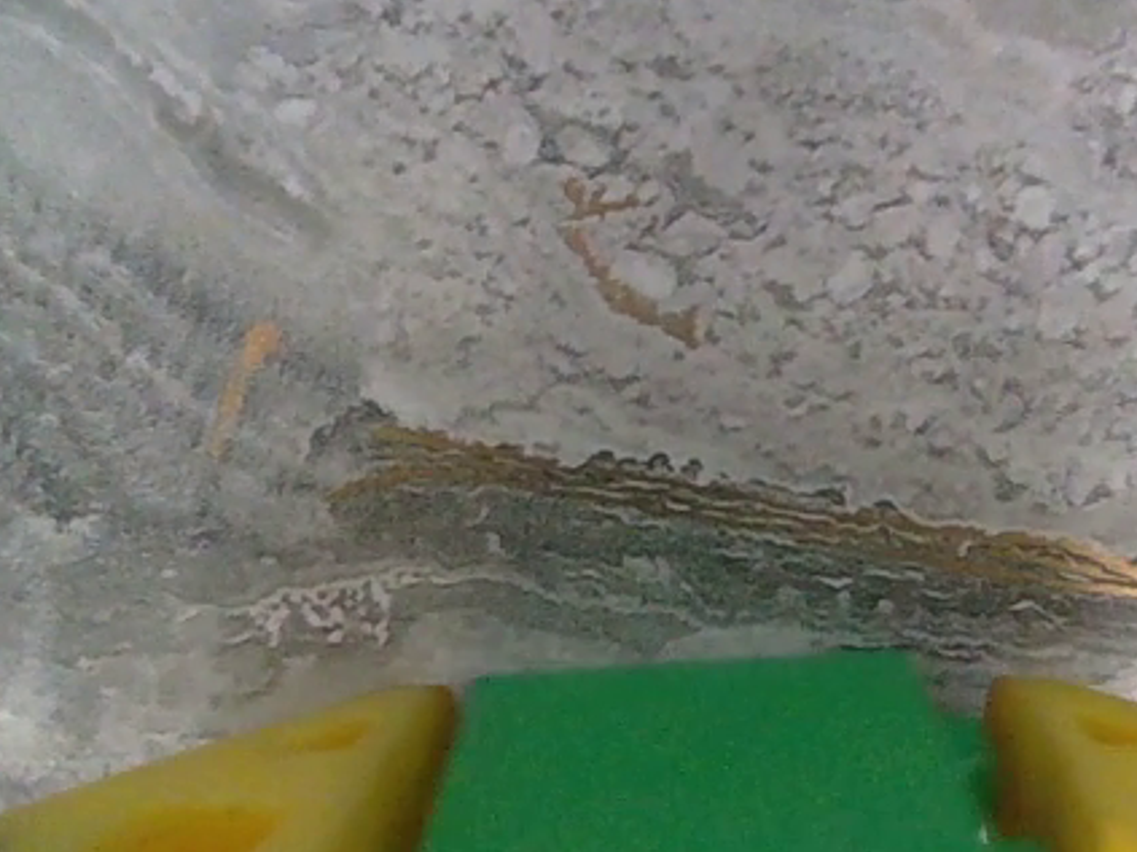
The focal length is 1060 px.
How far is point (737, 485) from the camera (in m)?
0.090
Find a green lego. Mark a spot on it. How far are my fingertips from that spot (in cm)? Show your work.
Where the fingertips would meet: pixel (718, 739), depth ≈ 9.3 cm
Green lego: pixel (759, 823), depth ≈ 7.2 cm
Ahead = object depth - fingertip depth = 7.2 - 9.3 = -2.1 cm
Right of the fingertips ≈ 0.2 cm
Down from the fingertips ≈ -0.2 cm
Total distance = √(ahead² + right² + down²) = √((-2.1)² + 0.2² + (-0.2)²) = 2.1 cm
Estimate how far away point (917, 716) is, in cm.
8.3
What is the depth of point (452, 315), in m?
0.086
